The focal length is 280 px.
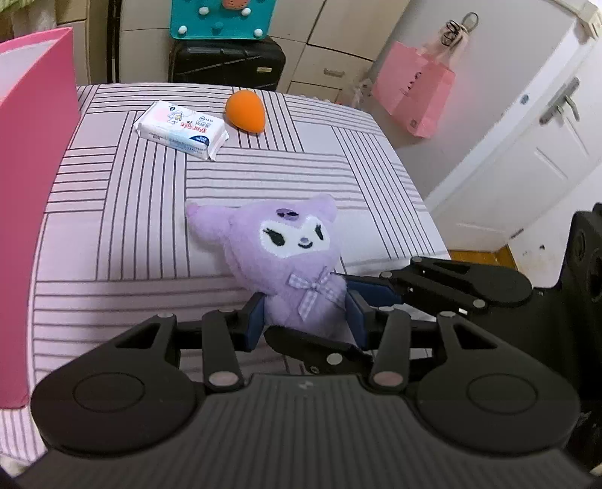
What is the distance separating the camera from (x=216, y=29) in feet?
2.04

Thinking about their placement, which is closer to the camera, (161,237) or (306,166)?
(161,237)

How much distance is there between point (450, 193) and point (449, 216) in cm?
17.8

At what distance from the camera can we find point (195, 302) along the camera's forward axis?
17.7 centimetres

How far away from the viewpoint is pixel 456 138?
76.1cm

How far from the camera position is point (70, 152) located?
7.57 inches

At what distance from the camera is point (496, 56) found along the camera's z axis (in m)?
0.57

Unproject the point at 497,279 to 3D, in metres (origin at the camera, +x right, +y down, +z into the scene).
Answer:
(0.117, 0.029, 0.140)

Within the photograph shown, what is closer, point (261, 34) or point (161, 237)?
point (161, 237)

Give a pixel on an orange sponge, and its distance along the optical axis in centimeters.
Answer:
(245,111), 26.4 centimeters

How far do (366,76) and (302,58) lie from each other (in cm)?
32.3

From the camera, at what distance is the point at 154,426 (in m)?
0.04

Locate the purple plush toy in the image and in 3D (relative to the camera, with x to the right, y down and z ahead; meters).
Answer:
(297, 263), at (-0.003, 0.017, 0.152)

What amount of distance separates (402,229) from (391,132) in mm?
870

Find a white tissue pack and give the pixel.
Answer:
(181, 130)

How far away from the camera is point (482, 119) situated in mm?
664

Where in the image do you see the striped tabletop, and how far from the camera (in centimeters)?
[132,226], 18.6 centimeters

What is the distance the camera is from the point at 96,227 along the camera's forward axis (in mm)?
173

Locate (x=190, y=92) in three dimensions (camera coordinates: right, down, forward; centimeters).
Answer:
(-13.9, -17.2, 29.5)

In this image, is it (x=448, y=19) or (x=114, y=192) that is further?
(x=448, y=19)

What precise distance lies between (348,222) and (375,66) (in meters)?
1.11
